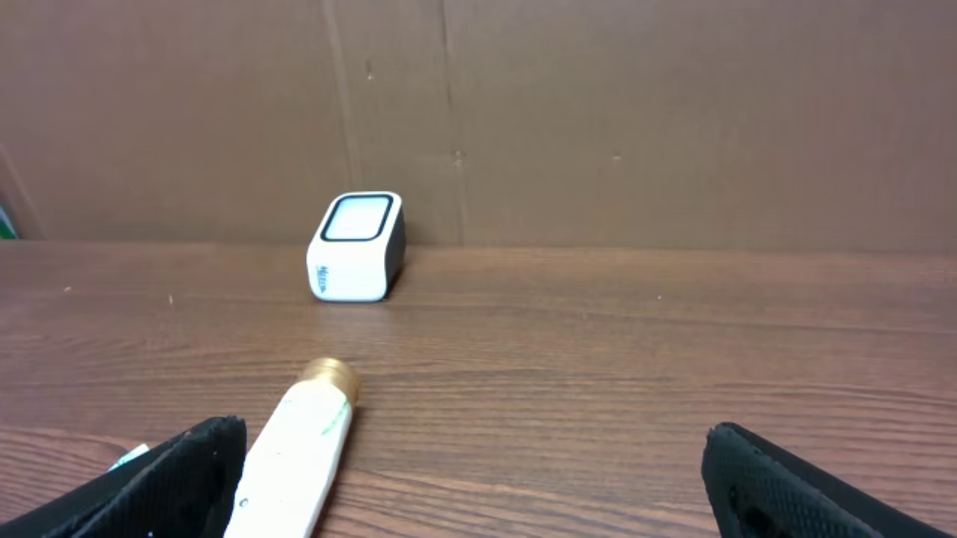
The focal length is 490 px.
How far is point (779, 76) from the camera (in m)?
0.51
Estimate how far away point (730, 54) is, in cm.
50.6
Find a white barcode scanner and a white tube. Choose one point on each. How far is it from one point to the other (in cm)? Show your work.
White barcode scanner: at (356, 247), depth ≈ 52.3 cm
White tube: at (296, 449), depth ≈ 29.9 cm
Offset in the image plane ≈ 13.5 cm
Depth offset = 52.3 − 29.9 = 22.4 cm
Straight-line distance = √(offset in the image plane² + depth offset²) = √(13.5² + 22.4²) = 26.2 cm
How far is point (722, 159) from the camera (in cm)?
55.2
